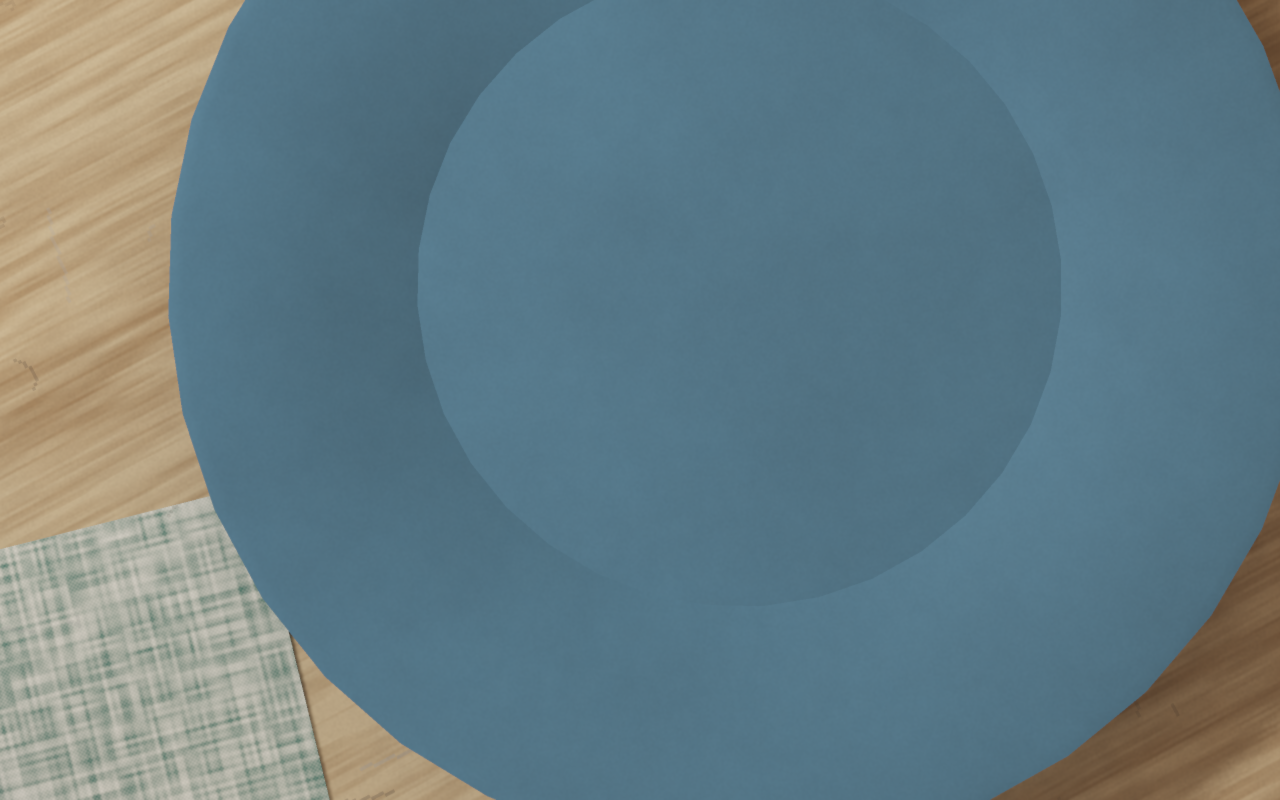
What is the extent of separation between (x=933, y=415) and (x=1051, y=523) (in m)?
0.03

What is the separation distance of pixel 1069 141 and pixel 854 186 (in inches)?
1.83

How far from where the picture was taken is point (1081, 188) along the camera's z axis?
560 millimetres

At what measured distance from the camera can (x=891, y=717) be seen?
0.55 m

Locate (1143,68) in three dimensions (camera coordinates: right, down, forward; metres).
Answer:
(0.106, -0.070, 0.556)

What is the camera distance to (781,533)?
55.7 centimetres

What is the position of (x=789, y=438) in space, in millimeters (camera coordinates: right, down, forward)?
(32, 8, 558)

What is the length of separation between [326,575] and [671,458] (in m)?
0.08

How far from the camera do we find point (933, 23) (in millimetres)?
564

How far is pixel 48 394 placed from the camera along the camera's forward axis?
0.56 m

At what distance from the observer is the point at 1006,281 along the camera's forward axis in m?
0.56

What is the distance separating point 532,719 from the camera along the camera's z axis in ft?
1.79

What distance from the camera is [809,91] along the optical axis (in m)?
0.56

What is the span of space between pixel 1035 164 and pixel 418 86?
13.2 centimetres

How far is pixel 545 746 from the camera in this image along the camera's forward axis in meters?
0.54

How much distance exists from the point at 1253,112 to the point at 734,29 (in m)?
0.11

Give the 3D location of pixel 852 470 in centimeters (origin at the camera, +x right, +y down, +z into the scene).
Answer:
(4.5, 1.5, 55.8)

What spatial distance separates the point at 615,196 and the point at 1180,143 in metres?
0.12
